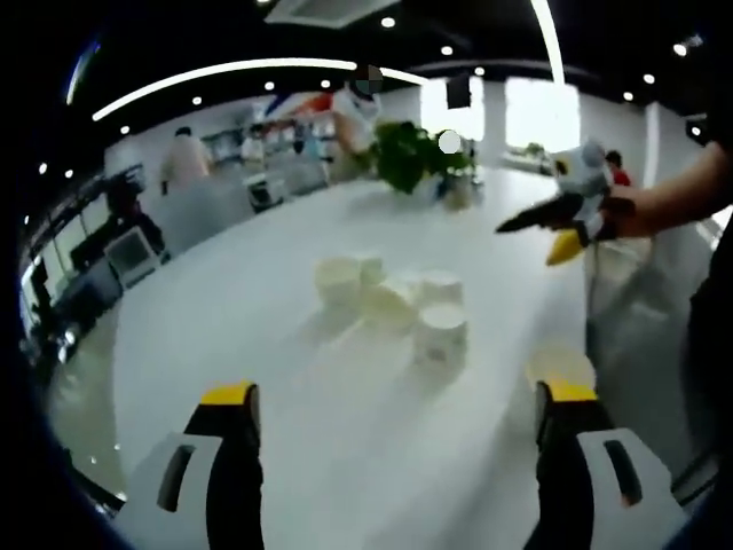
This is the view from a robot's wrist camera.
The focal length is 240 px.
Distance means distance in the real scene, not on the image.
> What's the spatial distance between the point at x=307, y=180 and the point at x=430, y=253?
223.7 cm
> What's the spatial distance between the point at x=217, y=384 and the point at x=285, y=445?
15.4 cm
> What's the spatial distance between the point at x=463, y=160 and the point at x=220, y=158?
469.5 cm
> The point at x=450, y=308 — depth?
26.0 cm
